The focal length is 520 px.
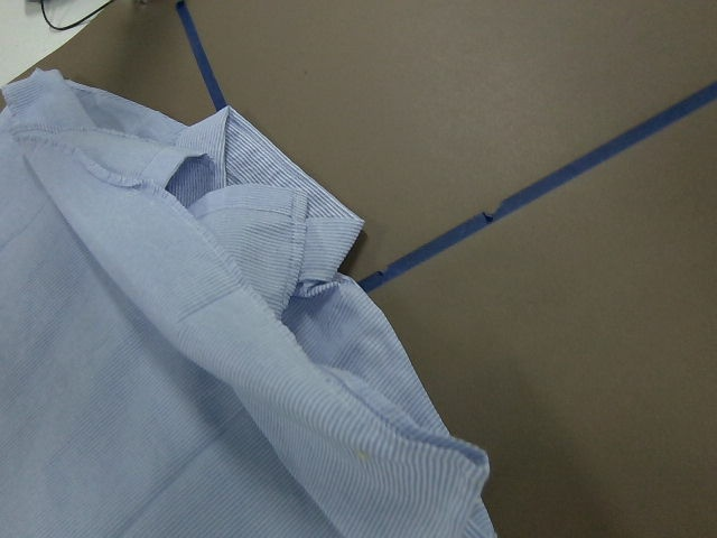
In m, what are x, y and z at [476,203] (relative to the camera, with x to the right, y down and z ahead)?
(0.073, -0.040, 0.323)

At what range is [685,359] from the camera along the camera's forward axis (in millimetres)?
259

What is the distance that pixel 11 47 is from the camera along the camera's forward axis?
2.458 ft

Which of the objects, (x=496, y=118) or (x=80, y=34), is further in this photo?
(x=80, y=34)

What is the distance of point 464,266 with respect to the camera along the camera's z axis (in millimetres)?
311

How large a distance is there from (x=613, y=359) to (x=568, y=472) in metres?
0.06

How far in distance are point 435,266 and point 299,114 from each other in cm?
16.6

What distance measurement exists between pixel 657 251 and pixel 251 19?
1.204ft

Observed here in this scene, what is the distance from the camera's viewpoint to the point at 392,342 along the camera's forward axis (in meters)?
0.30

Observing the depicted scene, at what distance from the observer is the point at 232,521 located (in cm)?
29.1

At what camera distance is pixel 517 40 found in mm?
354

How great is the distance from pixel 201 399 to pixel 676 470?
0.862ft

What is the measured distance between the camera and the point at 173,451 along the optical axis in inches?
12.59

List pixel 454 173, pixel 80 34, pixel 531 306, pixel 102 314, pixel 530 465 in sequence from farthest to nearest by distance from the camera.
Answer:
pixel 80 34
pixel 102 314
pixel 454 173
pixel 531 306
pixel 530 465

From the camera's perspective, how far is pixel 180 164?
1.244ft

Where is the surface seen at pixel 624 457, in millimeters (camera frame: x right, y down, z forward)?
(129, 93, 253)

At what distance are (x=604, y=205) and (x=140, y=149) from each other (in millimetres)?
324

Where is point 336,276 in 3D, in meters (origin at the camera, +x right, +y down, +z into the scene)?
(-0.015, 0.006, 0.332)

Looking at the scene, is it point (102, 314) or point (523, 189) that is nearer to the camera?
point (523, 189)

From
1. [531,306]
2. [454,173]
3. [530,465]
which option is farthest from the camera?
[454,173]

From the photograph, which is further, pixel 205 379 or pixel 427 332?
pixel 205 379

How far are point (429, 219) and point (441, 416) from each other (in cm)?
12.1

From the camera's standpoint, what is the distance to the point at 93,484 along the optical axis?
0.33 meters
